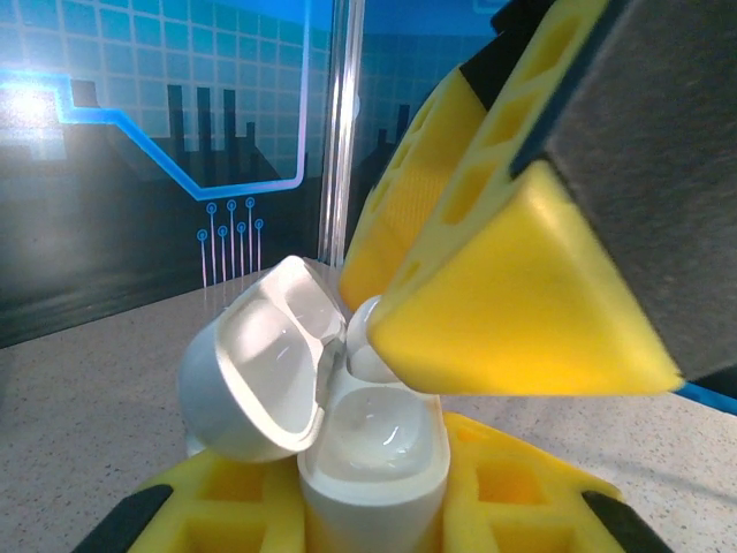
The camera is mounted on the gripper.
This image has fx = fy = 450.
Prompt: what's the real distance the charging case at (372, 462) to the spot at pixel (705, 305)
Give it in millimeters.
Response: 45 millimetres.

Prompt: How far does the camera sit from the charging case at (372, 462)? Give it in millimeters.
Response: 60 millimetres.

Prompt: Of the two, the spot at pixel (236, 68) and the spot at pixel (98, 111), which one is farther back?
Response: The spot at pixel (236, 68).

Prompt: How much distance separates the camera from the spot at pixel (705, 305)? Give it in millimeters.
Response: 52 millimetres.

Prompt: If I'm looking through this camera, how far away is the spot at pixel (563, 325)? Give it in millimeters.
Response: 54 millimetres.

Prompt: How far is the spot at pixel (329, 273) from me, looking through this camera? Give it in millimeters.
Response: 818 millimetres.

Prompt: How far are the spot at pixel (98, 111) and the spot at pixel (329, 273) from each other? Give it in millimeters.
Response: 430 millimetres.

